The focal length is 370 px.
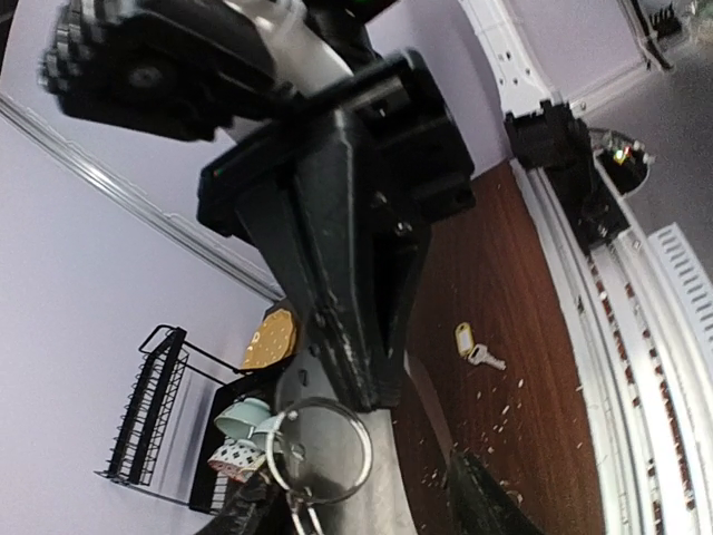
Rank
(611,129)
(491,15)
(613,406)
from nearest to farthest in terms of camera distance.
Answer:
(613,406), (491,15), (611,129)

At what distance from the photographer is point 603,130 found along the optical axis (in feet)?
1.475

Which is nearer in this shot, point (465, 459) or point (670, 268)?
point (465, 459)

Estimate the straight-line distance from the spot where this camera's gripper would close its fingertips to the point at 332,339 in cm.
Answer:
3.8

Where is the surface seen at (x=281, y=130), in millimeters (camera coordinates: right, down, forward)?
(-29, -50, 118)

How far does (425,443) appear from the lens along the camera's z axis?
1.382 feet

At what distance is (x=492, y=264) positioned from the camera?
0.498m

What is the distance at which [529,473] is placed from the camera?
0.311 meters

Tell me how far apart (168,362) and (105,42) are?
0.559 meters

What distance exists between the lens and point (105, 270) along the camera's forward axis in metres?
0.674

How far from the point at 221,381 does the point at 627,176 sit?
0.815 m

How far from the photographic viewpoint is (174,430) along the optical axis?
2.165 feet

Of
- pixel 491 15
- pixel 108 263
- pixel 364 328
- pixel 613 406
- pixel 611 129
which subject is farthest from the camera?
pixel 108 263

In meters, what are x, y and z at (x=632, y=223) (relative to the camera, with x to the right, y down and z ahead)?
(0.309, -0.064, 0.361)

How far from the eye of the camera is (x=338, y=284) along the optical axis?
0.334 feet

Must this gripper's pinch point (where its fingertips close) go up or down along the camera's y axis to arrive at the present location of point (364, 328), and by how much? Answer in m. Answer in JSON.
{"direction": "up", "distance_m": 0.039}

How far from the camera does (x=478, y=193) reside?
1.980 ft

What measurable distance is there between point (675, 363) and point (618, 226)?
17.6cm

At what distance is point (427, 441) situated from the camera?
419 millimetres

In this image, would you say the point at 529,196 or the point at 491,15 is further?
the point at 529,196

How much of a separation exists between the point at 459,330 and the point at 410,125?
395 millimetres

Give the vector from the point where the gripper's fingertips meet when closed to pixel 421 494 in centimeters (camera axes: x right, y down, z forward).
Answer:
(6.1, 19.7, 28.8)

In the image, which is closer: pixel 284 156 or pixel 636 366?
pixel 284 156

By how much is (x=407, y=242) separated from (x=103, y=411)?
0.714 meters

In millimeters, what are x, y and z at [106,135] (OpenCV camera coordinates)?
(-573, -312, 645)

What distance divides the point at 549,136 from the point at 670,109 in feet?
0.826

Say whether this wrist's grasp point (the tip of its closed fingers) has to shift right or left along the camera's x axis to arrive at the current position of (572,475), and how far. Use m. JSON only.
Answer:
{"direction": "right", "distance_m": 0.189}
